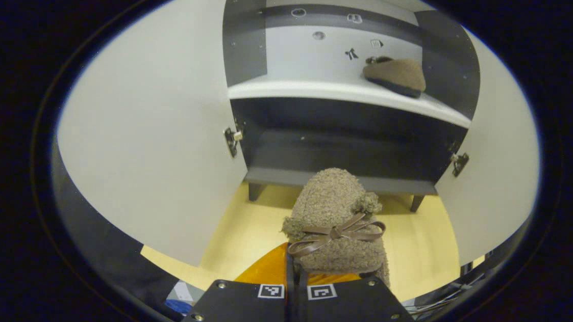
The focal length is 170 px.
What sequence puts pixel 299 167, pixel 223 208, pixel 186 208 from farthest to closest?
pixel 299 167, pixel 223 208, pixel 186 208

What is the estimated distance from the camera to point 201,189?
132 millimetres

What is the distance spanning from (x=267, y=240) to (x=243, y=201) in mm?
102

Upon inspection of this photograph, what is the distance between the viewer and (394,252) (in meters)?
0.17

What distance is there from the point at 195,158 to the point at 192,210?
52mm

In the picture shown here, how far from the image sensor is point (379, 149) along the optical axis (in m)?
0.24

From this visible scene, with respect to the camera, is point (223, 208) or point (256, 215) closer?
point (223, 208)

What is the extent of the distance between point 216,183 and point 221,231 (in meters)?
0.15

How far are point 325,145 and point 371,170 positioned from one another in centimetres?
8.5

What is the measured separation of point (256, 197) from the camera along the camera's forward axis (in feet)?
0.97

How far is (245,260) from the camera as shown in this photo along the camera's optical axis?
0.20m

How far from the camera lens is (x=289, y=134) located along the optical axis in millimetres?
290

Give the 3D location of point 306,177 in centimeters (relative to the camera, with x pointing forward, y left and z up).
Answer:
(19.8, -2.4, -2.2)

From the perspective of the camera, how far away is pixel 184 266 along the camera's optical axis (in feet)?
0.57

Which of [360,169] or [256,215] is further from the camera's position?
[256,215]

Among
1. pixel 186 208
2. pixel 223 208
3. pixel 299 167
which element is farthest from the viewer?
pixel 299 167

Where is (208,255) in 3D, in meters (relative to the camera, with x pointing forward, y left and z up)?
(0.200, 0.127, -0.171)

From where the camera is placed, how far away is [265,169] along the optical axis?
211mm

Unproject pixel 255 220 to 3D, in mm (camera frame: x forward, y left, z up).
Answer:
(260, 53, -115)

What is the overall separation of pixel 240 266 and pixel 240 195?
0.16 meters

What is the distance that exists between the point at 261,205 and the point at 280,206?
0.116ft

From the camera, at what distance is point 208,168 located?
0.456ft

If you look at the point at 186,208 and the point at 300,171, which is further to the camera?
the point at 300,171
